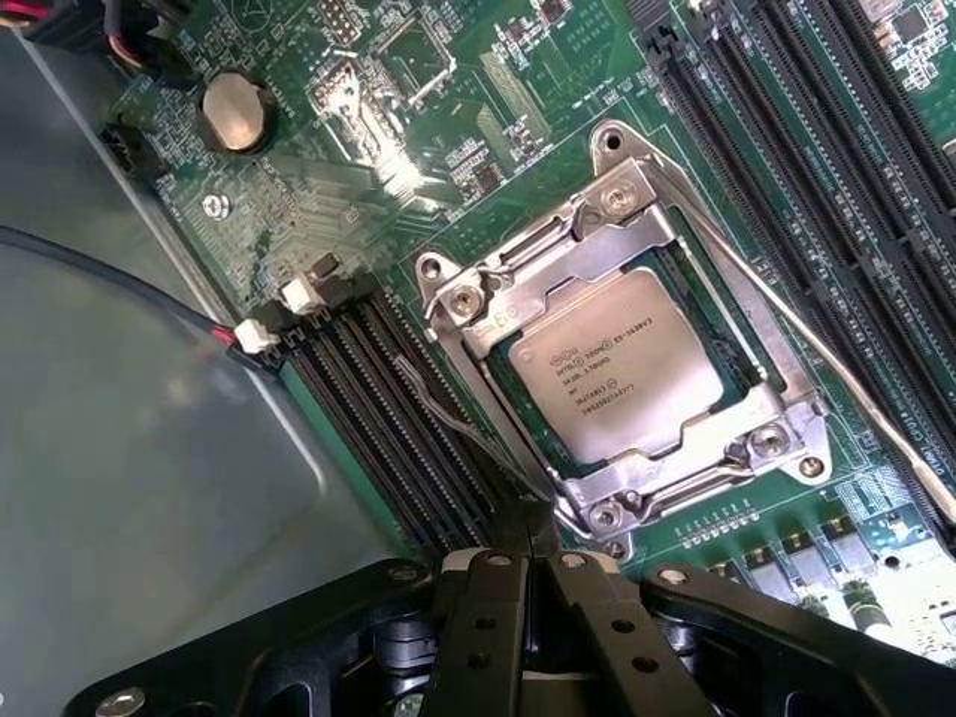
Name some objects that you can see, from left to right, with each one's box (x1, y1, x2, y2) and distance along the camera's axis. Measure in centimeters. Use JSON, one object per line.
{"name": "green motherboard", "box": [112, 0, 956, 662], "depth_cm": 15.4}
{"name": "silver screw", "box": [202, 194, 232, 221], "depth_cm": 17.6}
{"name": "black memory slot", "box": [290, 348, 450, 557], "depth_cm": 17.6}
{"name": "black memory slot", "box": [317, 335, 471, 548], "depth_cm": 17.4}
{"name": "black memory slot", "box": [336, 317, 488, 544], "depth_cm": 17.5}
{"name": "metal CPU socket bracket", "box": [417, 121, 832, 560], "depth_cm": 13.8}
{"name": "silver screw", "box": [420, 258, 441, 281], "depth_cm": 16.4}
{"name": "silver screw", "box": [451, 287, 482, 318], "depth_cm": 15.6}
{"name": "silver screw", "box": [600, 182, 636, 218], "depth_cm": 13.8}
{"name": "silver screw", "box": [659, 569, 689, 586], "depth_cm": 10.4}
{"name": "black memory slot", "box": [704, 33, 956, 462], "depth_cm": 13.2}
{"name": "silver screw", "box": [750, 424, 790, 459], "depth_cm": 14.3}
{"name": "black memory slot", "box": [754, 7, 956, 356], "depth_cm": 12.7}
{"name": "silver screw", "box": [799, 457, 826, 478], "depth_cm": 14.8}

